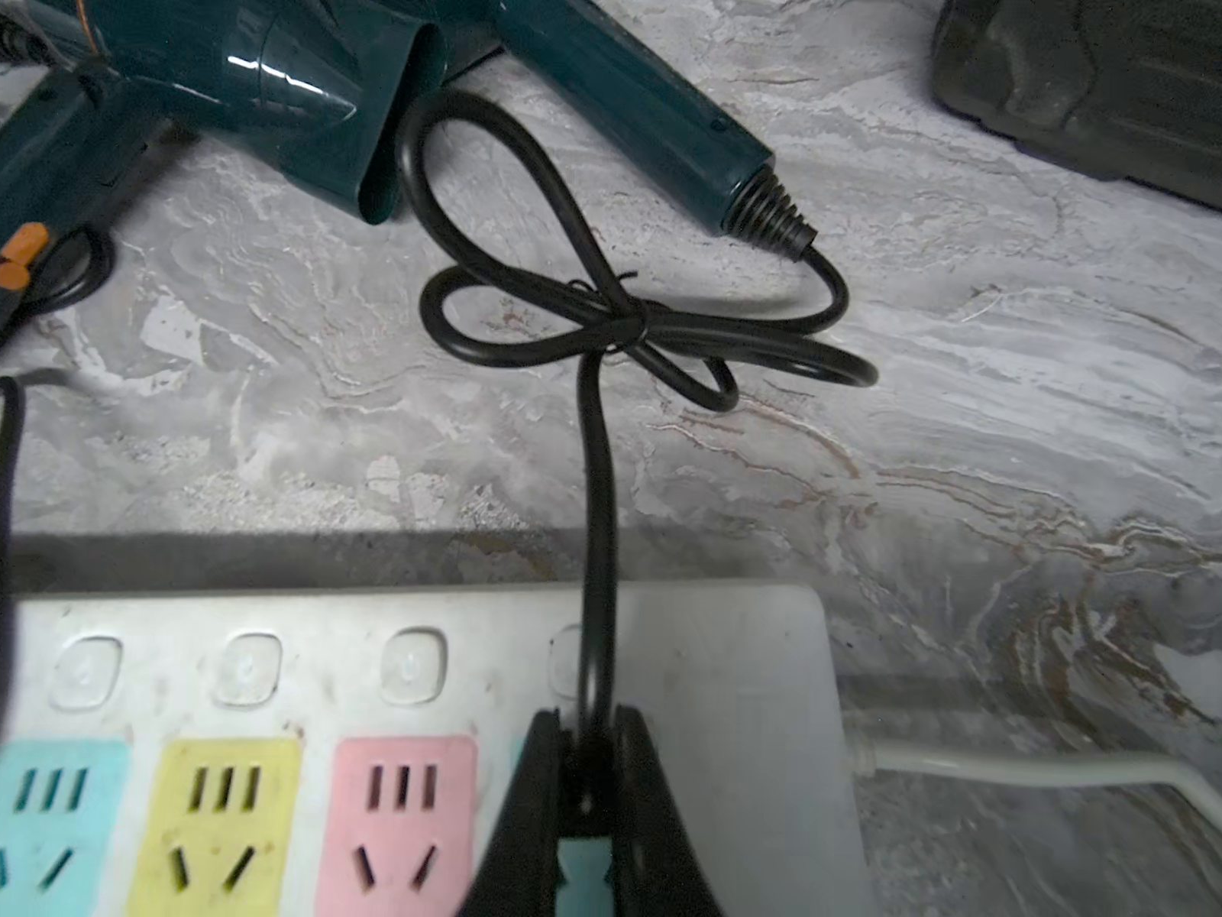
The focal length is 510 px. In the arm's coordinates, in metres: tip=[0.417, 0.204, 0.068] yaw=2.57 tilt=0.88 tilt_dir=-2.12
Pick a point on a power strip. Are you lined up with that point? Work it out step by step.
Power strip: at (723, 658)
Spot straight below the gripper: (612, 726)
Error right in the image ~ 0.027 m
Error up in the image ~ 0.016 m
Image right, in the arm's axes = (cos(yaw), sin(yaw)) = (cos(2.57), sin(2.57)) = (-0.841, 0.541)
Image up, in the arm's axes = (-sin(yaw), cos(yaw)) = (-0.541, -0.841)
Move = error right * image right + error up * image up = 0.027 * (-0.841, 0.541) + 0.016 * (-0.541, -0.841) = (-0.031, 0.001) m
Target = tip + move = (0.417, 0.204) + (-0.031, 0.001) = (0.386, 0.205) m
Distance to move = sqrt((-0.031)**2 + 0.001**2) = 0.031 m
Lined up (within 0.02 m)? 0.031 >= 0.02, so no
